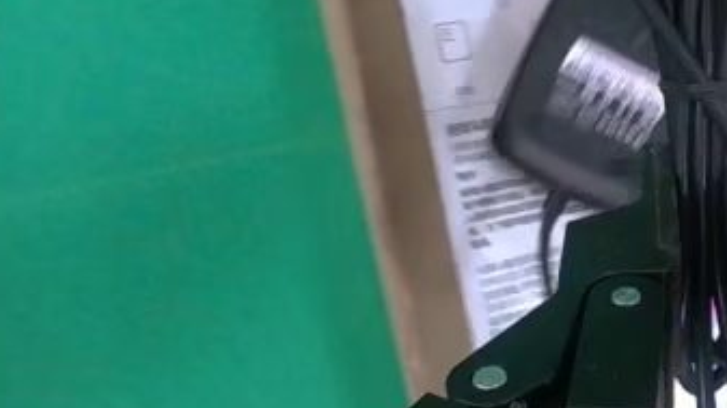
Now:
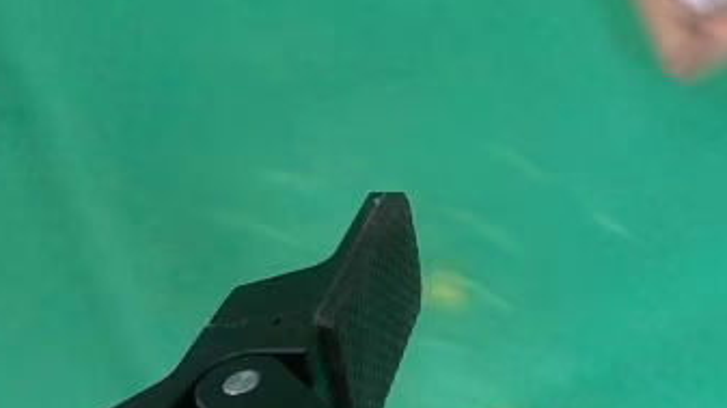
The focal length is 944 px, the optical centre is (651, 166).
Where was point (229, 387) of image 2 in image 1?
on the gripper
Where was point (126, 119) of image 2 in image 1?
out of view
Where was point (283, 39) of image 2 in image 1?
out of view
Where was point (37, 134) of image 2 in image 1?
out of view
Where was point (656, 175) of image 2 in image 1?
out of view
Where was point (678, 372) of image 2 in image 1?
out of view
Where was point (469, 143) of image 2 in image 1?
out of view
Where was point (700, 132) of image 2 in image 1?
out of view
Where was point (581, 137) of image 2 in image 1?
out of view
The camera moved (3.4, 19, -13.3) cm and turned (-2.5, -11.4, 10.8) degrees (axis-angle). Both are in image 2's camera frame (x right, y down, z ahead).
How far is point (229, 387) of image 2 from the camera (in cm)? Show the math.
Same point in image 1: it moves with the camera, so can't triangulate
Estimated depth ≈ 9.8 cm
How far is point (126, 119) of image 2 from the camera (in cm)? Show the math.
Same point in image 1: out of view, so can't triangulate
Estimated depth ≈ 35.2 cm
